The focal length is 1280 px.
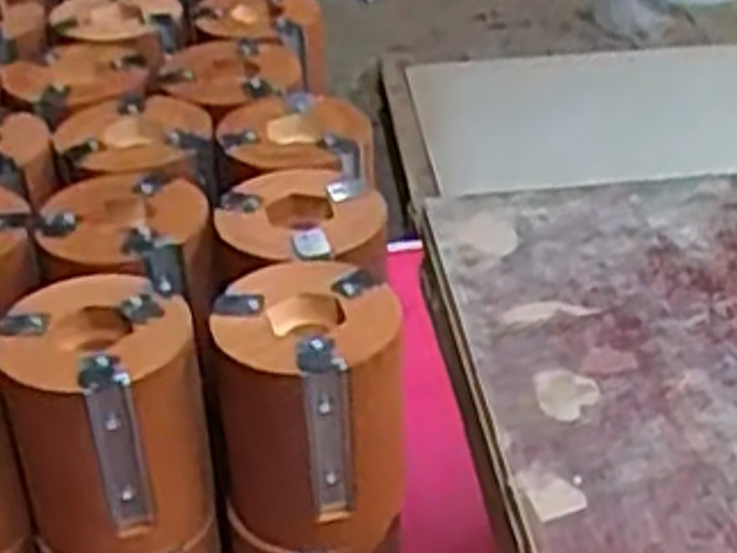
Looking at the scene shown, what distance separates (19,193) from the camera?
63.7cm

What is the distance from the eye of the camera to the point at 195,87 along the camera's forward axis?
2.375 feet

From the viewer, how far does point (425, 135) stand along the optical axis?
2.300m

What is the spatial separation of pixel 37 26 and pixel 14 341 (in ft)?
1.091

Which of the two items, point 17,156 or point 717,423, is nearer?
point 717,423

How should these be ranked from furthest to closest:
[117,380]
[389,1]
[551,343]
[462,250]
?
1. [389,1]
2. [462,250]
3. [551,343]
4. [117,380]

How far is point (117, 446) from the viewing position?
1.724 feet

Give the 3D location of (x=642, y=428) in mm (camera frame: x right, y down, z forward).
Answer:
(123, 68, 565)

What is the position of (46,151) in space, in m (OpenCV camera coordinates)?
(-0.164, -0.063, 0.670)

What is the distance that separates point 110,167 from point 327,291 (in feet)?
0.521

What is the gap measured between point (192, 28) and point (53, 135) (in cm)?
15.9

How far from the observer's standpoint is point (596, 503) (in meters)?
0.529

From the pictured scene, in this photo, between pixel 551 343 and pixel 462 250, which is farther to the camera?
pixel 462 250

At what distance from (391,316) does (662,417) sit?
139 millimetres

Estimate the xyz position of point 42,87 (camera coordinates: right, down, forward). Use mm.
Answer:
(-179, -103, 723)

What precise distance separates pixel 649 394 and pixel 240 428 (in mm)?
192

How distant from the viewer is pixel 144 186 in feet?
2.073

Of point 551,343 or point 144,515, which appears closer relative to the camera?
point 144,515

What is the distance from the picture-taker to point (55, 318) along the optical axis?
1.787ft

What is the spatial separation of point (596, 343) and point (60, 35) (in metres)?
0.384

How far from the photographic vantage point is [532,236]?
70.9cm

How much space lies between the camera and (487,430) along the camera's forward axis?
0.574m

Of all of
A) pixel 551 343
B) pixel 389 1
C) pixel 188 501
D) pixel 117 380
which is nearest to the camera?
pixel 117 380
